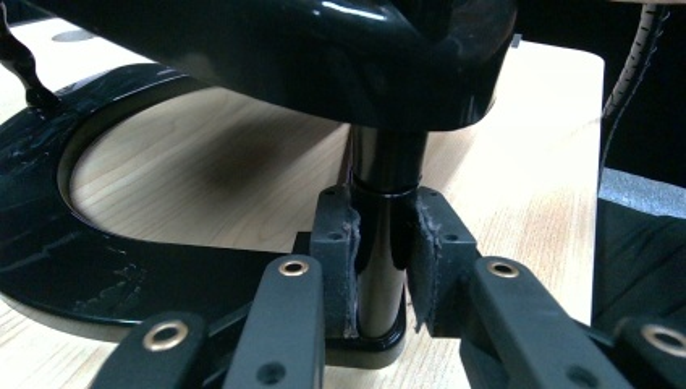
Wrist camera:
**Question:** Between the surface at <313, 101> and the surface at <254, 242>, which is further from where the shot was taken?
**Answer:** the surface at <254, 242>

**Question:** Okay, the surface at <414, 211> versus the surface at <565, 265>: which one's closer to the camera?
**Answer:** the surface at <414, 211>

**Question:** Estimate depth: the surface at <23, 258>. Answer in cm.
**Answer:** 12.7 centimetres

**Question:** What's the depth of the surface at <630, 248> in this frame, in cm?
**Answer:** 26.3 centimetres

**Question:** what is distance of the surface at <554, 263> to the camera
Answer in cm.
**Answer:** 16.0 centimetres

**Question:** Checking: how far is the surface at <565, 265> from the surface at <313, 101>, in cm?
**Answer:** 15.1 centimetres

